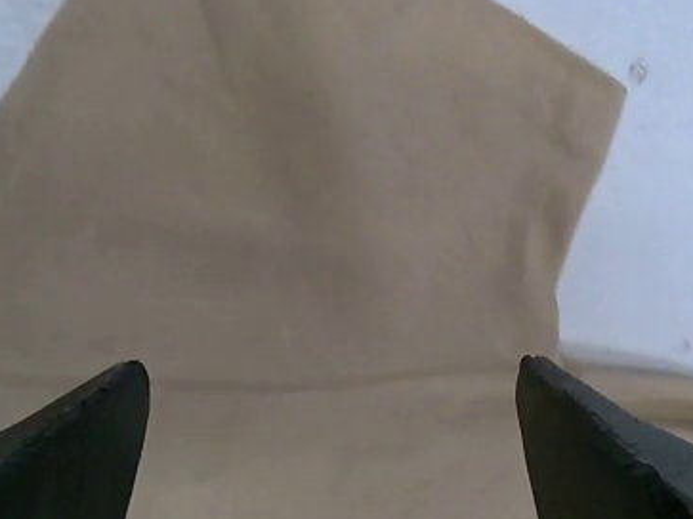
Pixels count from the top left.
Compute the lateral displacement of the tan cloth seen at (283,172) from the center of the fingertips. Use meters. Left 0.020m.
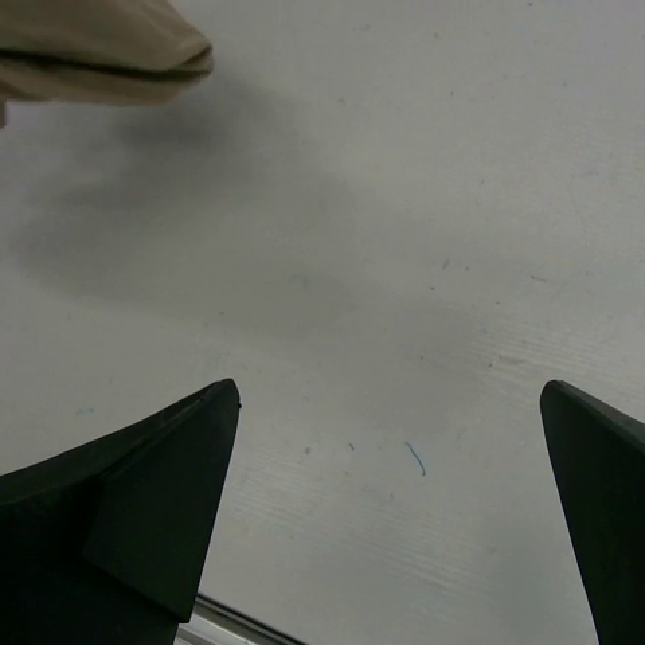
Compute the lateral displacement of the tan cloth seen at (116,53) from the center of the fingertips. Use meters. Left 0.153m.
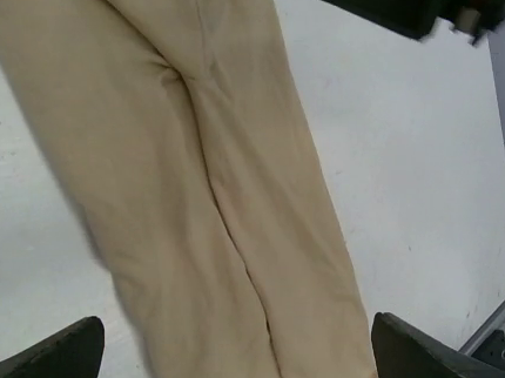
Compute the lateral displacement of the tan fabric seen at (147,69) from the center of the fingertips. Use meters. Left 0.068m.
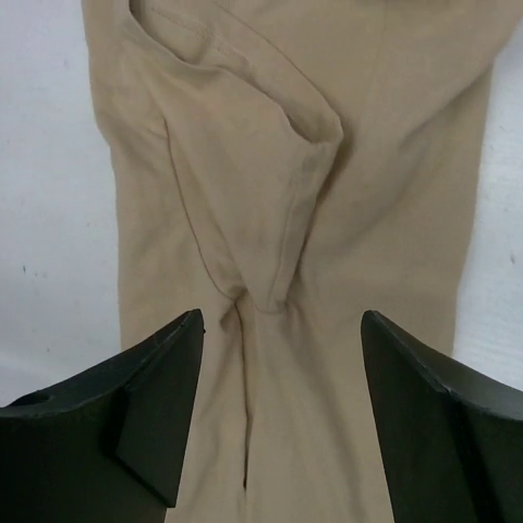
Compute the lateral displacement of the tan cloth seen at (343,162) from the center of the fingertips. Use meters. Right 0.033m.
